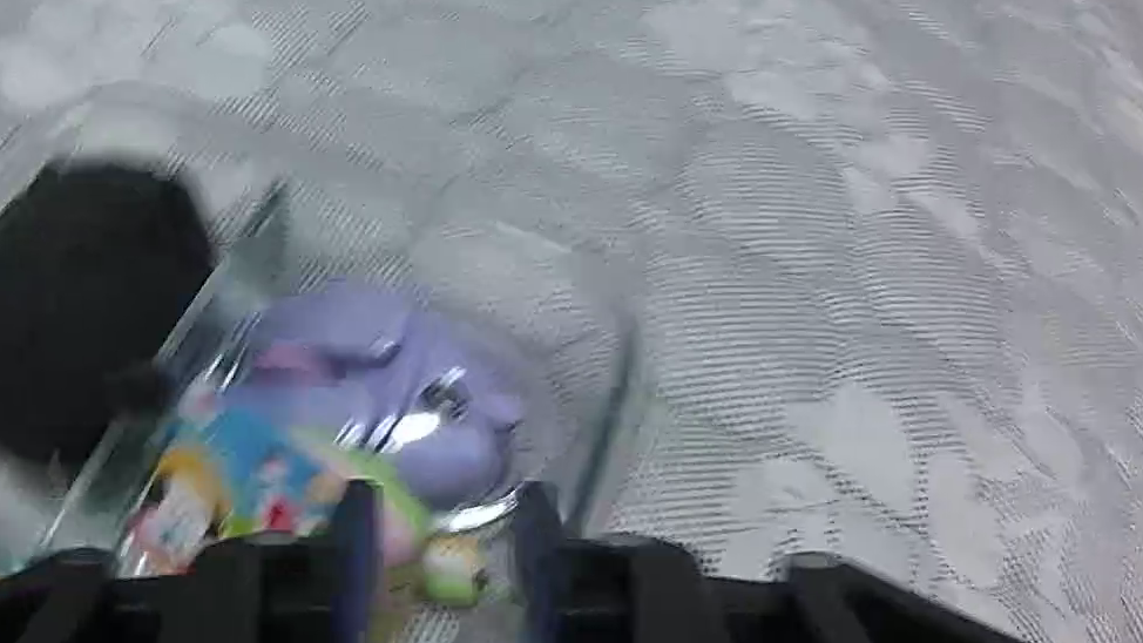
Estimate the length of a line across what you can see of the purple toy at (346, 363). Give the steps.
Real span ≈ 8.1 cm
Edges: (258, 317), (510, 449)
Span in pixels = sqrt((510 - 258)^2 + (449 - 317)^2) = 284 px
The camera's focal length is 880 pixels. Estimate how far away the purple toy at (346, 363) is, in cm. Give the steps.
Depth = focal length * real span / span in pixels = 880 * 8.1 / 284 = 25.1 cm
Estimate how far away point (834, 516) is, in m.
0.246
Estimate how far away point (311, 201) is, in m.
0.300
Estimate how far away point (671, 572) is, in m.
0.090
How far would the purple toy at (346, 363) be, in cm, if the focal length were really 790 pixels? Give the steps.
Depth = focal length * real span / span in pixels = 790 * 8.1 / 284 = 22.5 cm
